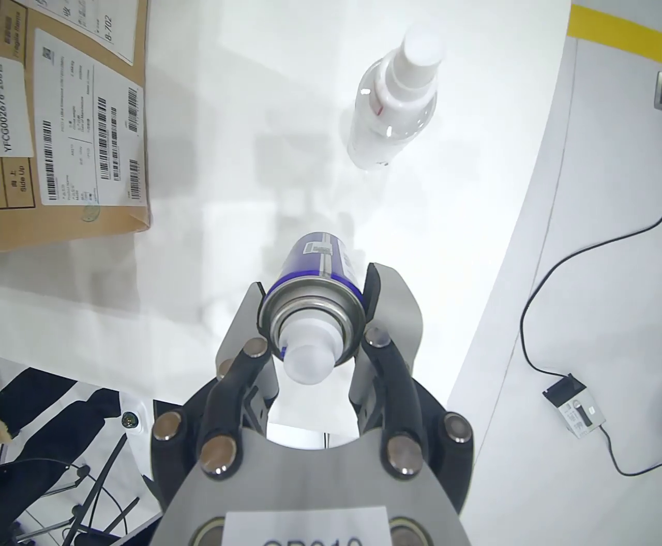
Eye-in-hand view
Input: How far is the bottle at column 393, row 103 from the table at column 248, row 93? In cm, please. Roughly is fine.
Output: 16 cm
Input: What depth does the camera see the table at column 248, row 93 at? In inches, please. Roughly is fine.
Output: 8 in
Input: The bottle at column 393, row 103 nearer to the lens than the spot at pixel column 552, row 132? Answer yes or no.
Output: Yes
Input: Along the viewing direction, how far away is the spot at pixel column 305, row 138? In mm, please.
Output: 210 mm
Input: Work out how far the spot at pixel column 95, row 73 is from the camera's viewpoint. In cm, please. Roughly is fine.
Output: 16 cm
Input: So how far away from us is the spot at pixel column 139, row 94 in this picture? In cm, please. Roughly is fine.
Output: 20 cm
